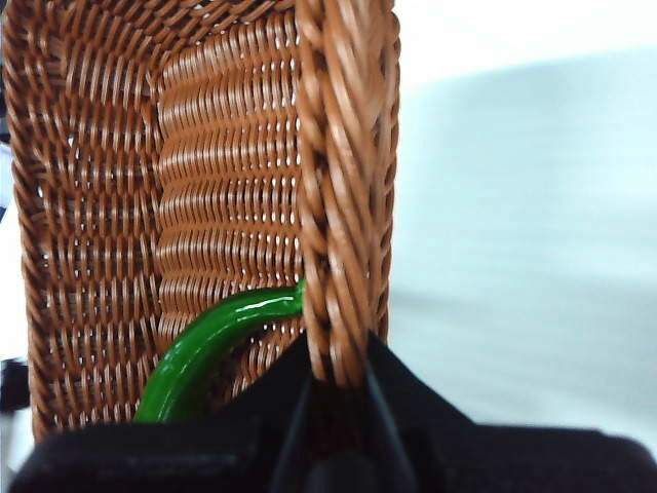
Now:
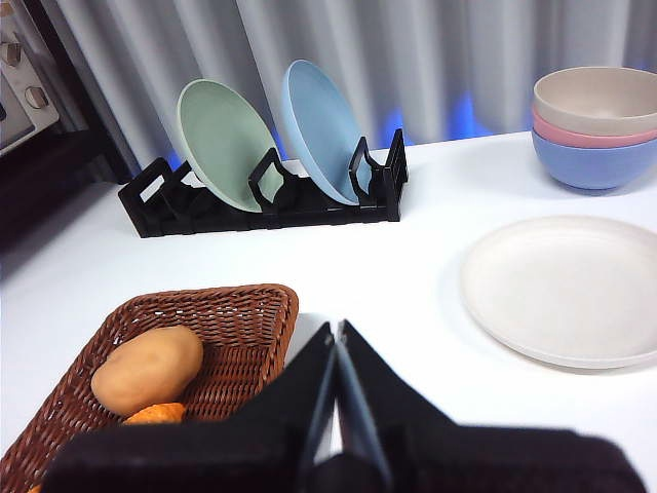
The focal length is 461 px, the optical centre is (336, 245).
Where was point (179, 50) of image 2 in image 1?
out of view
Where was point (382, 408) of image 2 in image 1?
on the gripper
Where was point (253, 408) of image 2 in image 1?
on the gripper
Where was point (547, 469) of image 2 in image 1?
on the gripper
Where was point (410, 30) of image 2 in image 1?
out of view
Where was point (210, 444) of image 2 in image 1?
on the gripper
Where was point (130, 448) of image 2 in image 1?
on the gripper
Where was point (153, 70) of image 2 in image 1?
out of view
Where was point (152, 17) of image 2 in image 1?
out of view
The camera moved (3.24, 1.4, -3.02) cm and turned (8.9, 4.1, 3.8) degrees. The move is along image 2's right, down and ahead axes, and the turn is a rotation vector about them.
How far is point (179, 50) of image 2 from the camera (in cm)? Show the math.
Same point in image 1: out of view, so can't triangulate
Depth: about 80.4 cm
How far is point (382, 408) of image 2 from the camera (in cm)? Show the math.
Same point in image 1: it moves with the camera, so can't triangulate
Depth: about 8.4 cm
